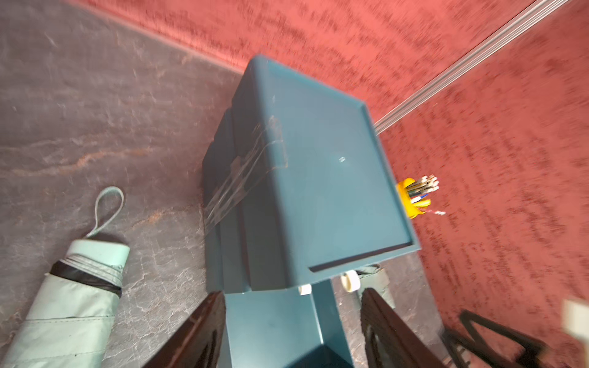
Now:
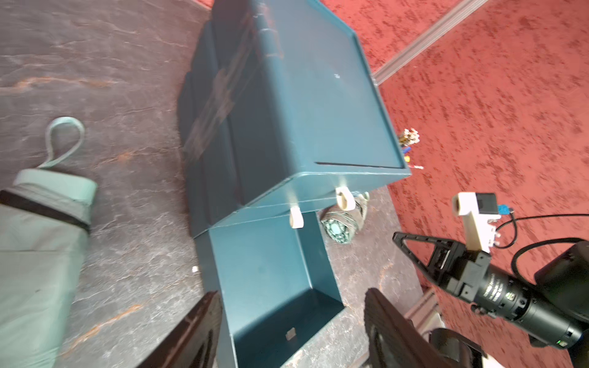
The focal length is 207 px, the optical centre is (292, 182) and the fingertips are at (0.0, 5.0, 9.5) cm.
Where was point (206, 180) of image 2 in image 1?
[222, 248]
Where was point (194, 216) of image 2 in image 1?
[211, 273]
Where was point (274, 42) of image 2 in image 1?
[280, 154]
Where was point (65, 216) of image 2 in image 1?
[102, 282]
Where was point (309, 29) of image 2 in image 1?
[317, 120]
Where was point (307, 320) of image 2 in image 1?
out of view
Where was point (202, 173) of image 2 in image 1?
[219, 240]
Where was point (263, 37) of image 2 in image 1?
[271, 150]
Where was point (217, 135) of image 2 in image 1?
[232, 213]
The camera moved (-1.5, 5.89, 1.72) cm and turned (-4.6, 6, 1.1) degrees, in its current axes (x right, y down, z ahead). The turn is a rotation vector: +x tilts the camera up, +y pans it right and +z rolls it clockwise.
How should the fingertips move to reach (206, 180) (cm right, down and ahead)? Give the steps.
Same point in image 1: (222, 248)
Lens distortion: small, but non-square pixels can throw off triangulation
Depth ≈ 22.9 cm
Right of the camera = (x - centre x) * depth / focal length = (206 - 292) * 22.9 / 207 = -9.5 cm
Down from the camera = (y - centre y) * depth / focal length = (180 - 182) * 22.9 / 207 = -0.2 cm
From the fingertips = (right, down, depth) - fingertips = (-9.5, -0.2, 22.9) - (0.0, 5.0, 9.5) = (-9.5, -5.2, 13.4) cm
Is that point where the fingertips would close? no
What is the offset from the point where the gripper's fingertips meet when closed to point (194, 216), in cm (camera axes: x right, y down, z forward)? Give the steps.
Same point in image 1: (211, 273)
Lens distortion: small, but non-square pixels can throw off triangulation
Depth ≈ 26.3 cm
Right of the camera ≈ -12.4 cm
Down from the camera ≈ 4.0 cm
From the fingertips = (right, down, depth) - fingertips = (-12.4, 4.0, 26.3) - (0.0, 5.0, 9.5) = (-12.4, -1.0, 16.8) cm
Is that point where the fingertips would close? no
